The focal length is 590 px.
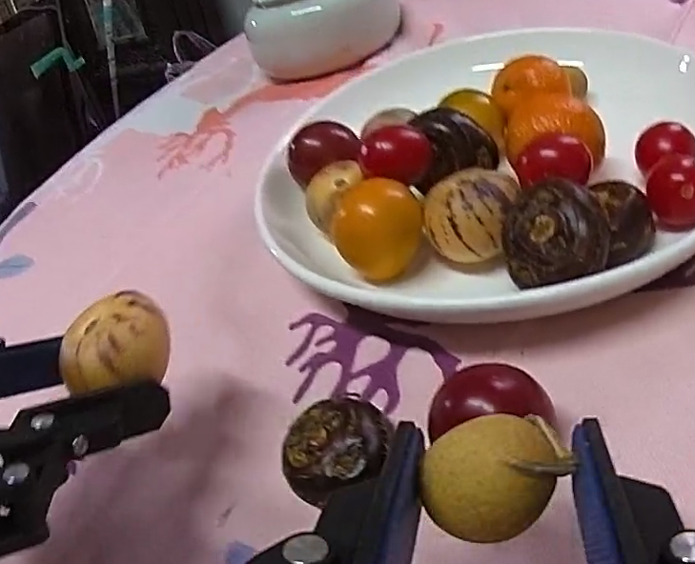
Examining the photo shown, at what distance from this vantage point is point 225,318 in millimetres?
289

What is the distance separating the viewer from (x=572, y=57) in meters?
0.335

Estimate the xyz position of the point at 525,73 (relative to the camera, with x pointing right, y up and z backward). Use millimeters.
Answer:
(89, 110, -284)

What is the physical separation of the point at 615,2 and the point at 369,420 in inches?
16.42

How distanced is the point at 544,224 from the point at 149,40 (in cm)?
150.2

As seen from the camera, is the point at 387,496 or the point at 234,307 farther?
the point at 234,307

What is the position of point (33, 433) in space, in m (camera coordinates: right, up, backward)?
(-0.089, -0.039, -0.141)

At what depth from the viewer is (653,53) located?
0.296 meters

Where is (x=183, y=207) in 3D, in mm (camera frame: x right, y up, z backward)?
(-112, 49, -382)

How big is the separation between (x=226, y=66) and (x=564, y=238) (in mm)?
473

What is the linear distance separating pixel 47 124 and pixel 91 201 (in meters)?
1.599

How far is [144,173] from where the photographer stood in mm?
443

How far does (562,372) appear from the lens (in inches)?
7.88

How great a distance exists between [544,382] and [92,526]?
202 mm

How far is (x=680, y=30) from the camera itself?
345 mm

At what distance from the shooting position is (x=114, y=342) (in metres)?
0.182

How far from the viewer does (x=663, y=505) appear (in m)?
0.078

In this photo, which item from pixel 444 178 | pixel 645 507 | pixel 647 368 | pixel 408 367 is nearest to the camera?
pixel 645 507

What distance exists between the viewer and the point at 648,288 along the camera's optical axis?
0.211 metres

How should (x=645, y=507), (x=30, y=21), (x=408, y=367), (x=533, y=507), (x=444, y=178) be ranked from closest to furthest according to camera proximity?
1. (x=645, y=507)
2. (x=533, y=507)
3. (x=408, y=367)
4. (x=444, y=178)
5. (x=30, y=21)

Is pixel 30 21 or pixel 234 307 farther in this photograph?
pixel 30 21

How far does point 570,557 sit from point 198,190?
0.327 meters

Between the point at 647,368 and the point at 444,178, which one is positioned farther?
the point at 444,178
